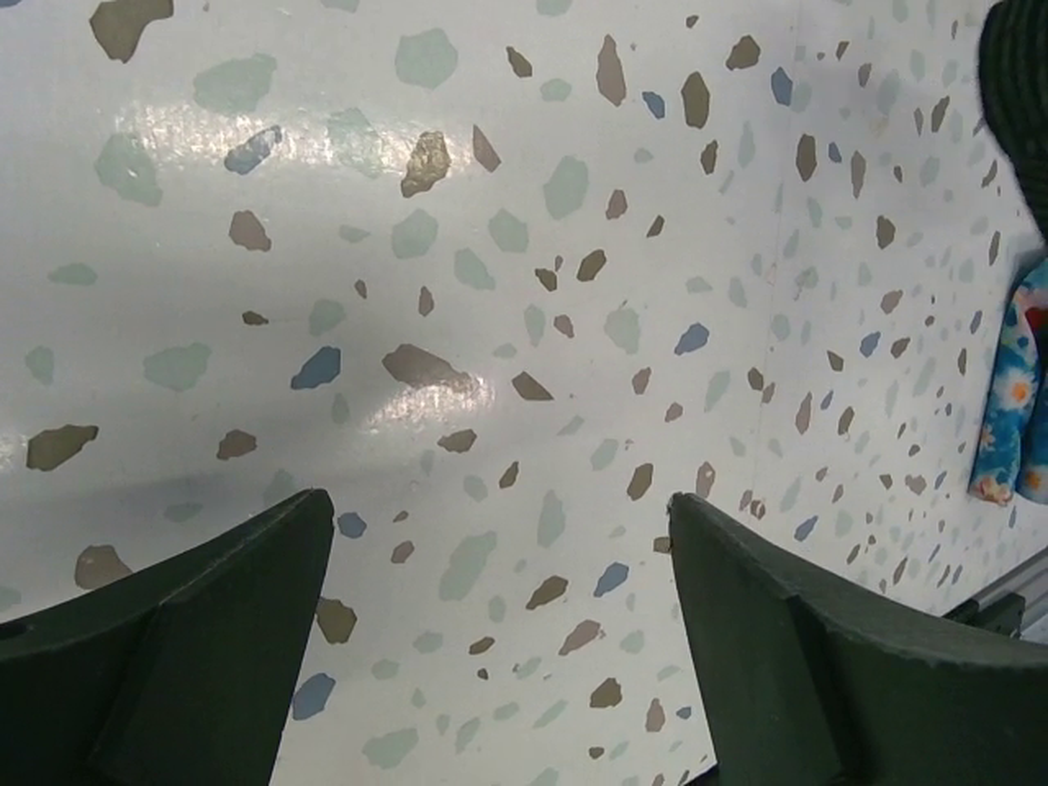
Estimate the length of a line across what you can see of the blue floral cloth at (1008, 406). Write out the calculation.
Actual span: about 13.5 cm
Opposite edges: (1008, 303), (1008, 501)
Apparent span = 501 - 303 = 198 px
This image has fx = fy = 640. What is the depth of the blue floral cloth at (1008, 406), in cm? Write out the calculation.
Distance = focal length * actual span / apparent span = 640 * 13.5 / 198 = 43.6 cm
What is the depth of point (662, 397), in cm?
25.5
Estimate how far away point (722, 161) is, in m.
0.245
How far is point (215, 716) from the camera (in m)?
0.091
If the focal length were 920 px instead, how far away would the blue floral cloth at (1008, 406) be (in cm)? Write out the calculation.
Distance = focal length * actual span / apparent span = 920 * 13.5 / 198 = 62.7 cm
